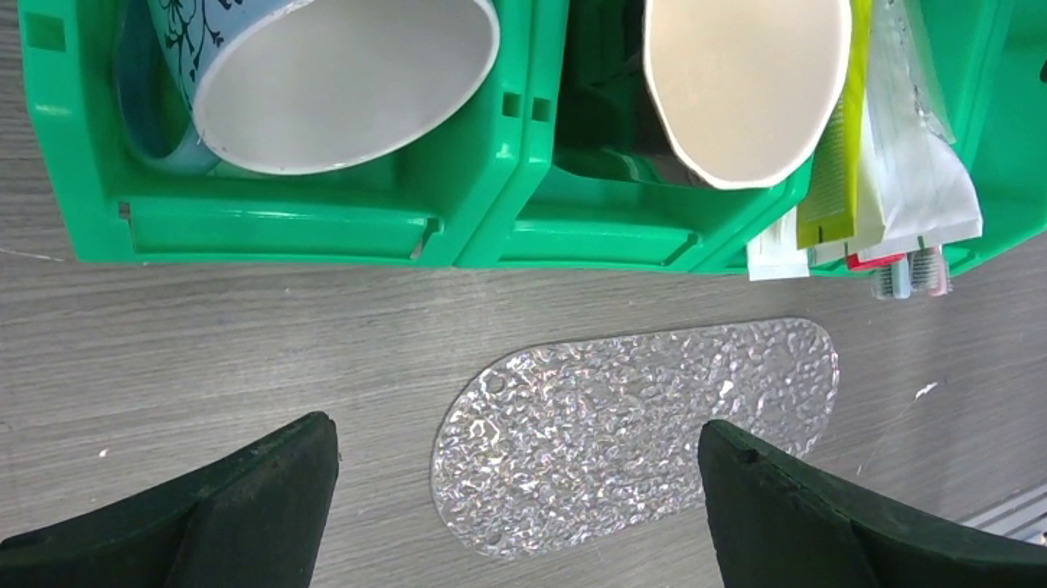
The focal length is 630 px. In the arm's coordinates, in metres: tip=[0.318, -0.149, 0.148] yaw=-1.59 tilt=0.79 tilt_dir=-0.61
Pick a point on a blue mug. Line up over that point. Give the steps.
Blue mug: pixel (316, 79)
Going straight down, the gripper lands at: (363, 325)
Offset right in the image ≈ -0.025 m
Offset up in the image ≈ 0.087 m
Image right, in the arm's axes = (cos(yaw), sin(yaw)) = (cos(-1.59), sin(-1.59)) = (-0.019, -1.000)
Image up, in the arm's axes = (-sin(yaw), cos(yaw)) = (1.000, -0.019)
Move = offset right · image right + offset up · image up = -0.025 · (-0.019, -1.000) + 0.087 · (1.000, -0.019) = (0.087, 0.023) m
Goal = tip + move = (0.318, -0.149) + (0.087, 0.023) = (0.405, -0.126) m
Distance to move = √(0.087² + 0.023²) = 0.090 m
Lined up before the move (within 0.02 m)? 0.090 ≥ 0.02, so no
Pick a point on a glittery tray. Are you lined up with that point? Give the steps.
Glittery tray: pixel (570, 428)
Going straight down, the gripper lands at: (363, 325)
Offset right in the image ≈ 0.106 m
Offset up in the image ≈ -0.066 m
Image right, in the arm's axes = (cos(yaw), sin(yaw)) = (cos(-1.59), sin(-1.59)) = (-0.019, -1.000)
Image up, in the arm's axes = (-sin(yaw), cos(yaw)) = (1.000, -0.019)
Move = offset right · image right + offset up · image up = 0.106 · (-0.019, -1.000) + (-0.066) · (1.000, -0.019) = (-0.068, -0.105) m
Goal = tip + move = (0.318, -0.149) + (-0.068, -0.105) = (0.250, -0.254) m
Distance to move = √((-0.068)² + (-0.105)²) = 0.125 m
Lined up (within 0.02 m)? 0.125 ≥ 0.02, so no
